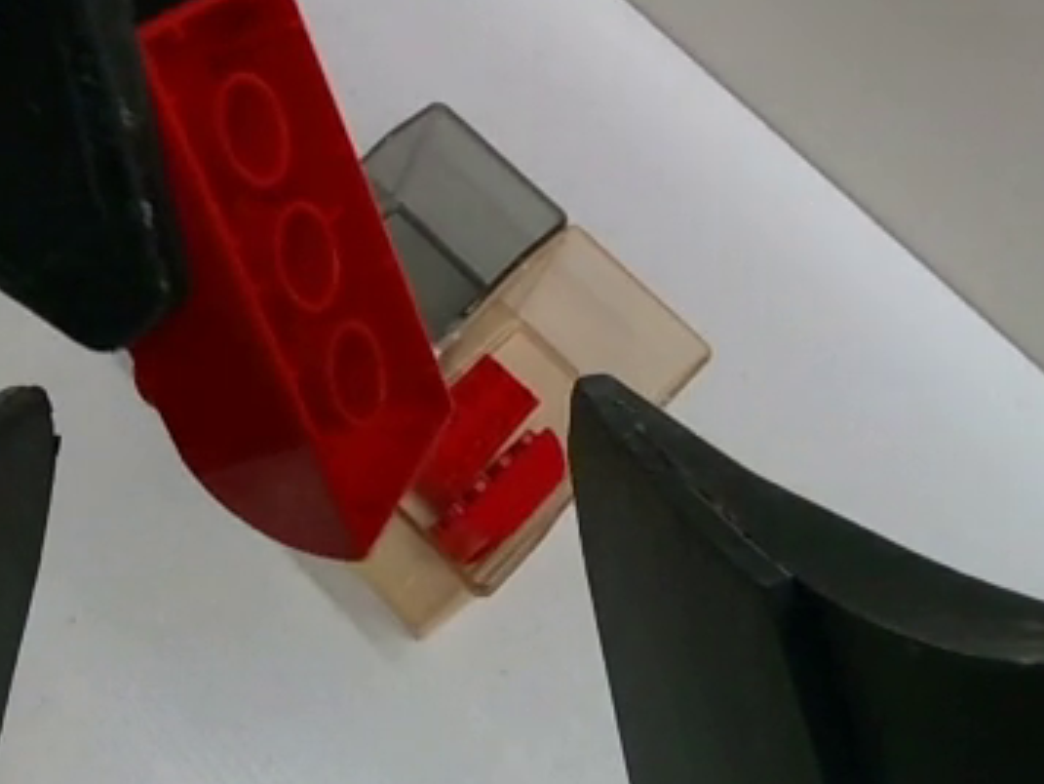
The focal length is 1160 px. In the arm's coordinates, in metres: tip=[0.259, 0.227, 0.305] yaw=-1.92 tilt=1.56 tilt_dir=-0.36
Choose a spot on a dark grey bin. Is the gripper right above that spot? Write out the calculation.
Dark grey bin: at (457, 197)
Going straight down, the gripper lands at: (310, 406)
Error right in the picture ≈ 0.128 m
Error up in the picture ≈ 0.273 m
Picture right, in the arm's axes = (cos(yaw), sin(yaw)) = (cos(-1.92), sin(-1.92)) = (-0.342, -0.940)
Picture up, in the arm's axes = (-sin(yaw), cos(yaw)) = (0.940, -0.342)
Move = error right × picture right + error up × picture up = 0.128 × (-0.342, -0.940) + 0.273 × (0.940, -0.342) = (0.213, -0.214) m
New position = tip + move = (0.259, 0.227) + (0.213, -0.214) = (0.472, 0.013) m
Length of the move = √(0.213² + (-0.214)²) = 0.302 m
Lined up (within 0.02 m)? 0.302 ≥ 0.02, so no
